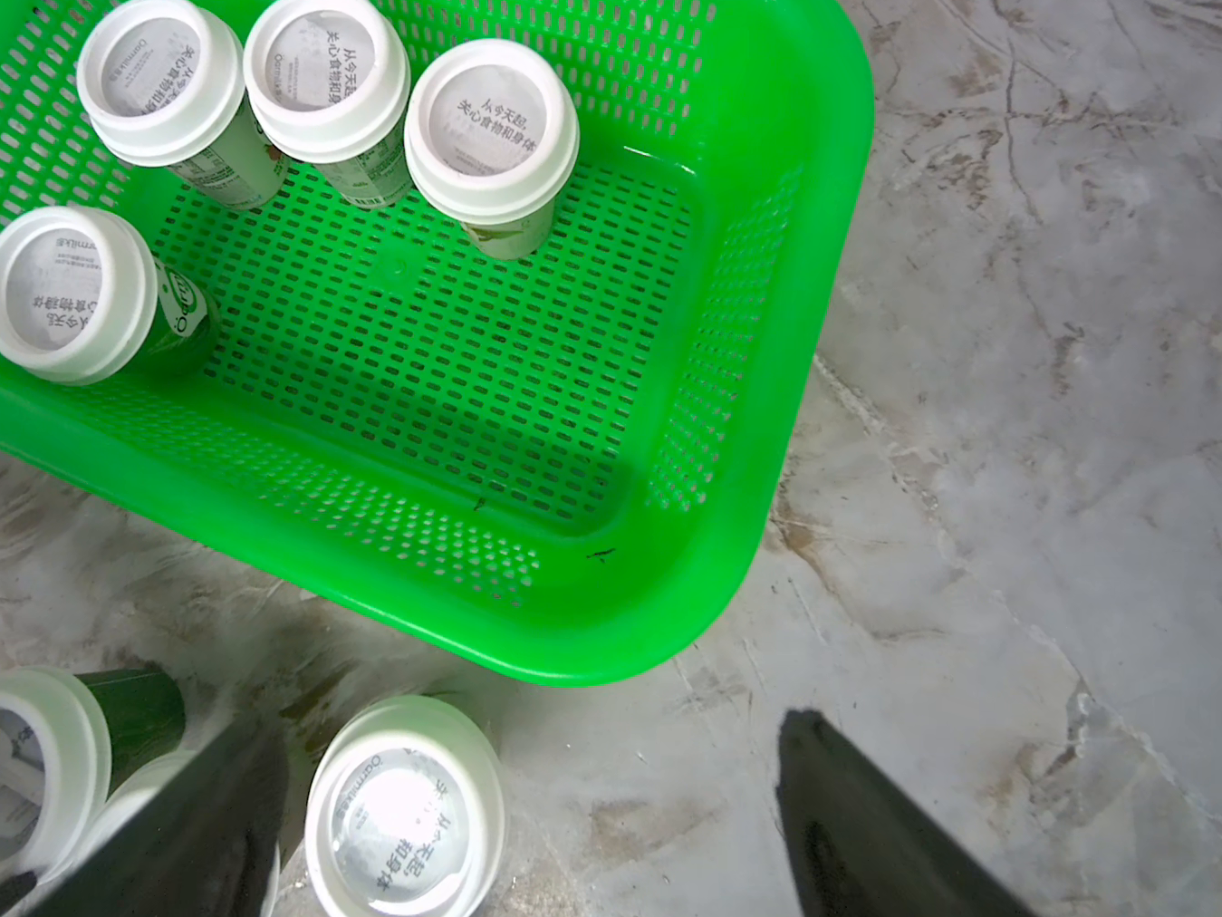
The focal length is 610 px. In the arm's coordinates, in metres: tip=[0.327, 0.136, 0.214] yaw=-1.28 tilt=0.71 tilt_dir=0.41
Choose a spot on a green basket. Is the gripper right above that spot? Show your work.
Green basket: pixel (486, 447)
Going straight down, the gripper lands at: (568, 650)
Offset right in the picture: about -0.045 m
Offset up in the picture: about 0.077 m
Picture right, in the arm's axes = (cos(yaw), sin(yaw)) = (cos(-1.28), sin(-1.28)) = (0.287, -0.958)
Picture up, in the arm's axes = (-sin(yaw), cos(yaw)) = (0.958, 0.287)
Move = offset right * picture right + offset up * picture up = -0.045 * (0.287, -0.958) + 0.077 * (0.958, 0.287) = (0.061, 0.065) m
New position = tip + move = (0.327, 0.136) + (0.061, 0.065) = (0.388, 0.201) m
Length of the move = sqrt(0.061^2 + 0.065^2) = 0.089 m
Lined up (within 0.02 m)? 0.089 >= 0.02, so no
